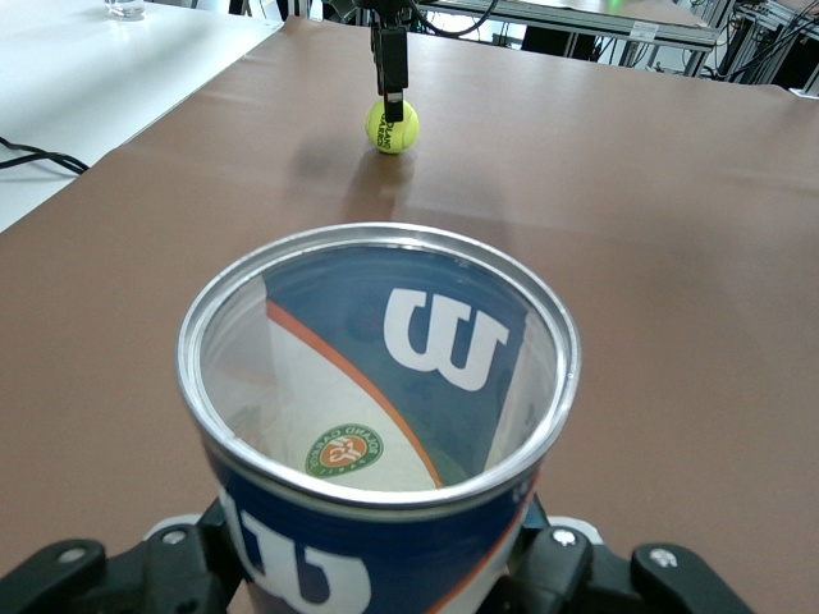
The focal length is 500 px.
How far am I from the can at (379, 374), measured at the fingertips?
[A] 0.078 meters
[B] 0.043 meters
B
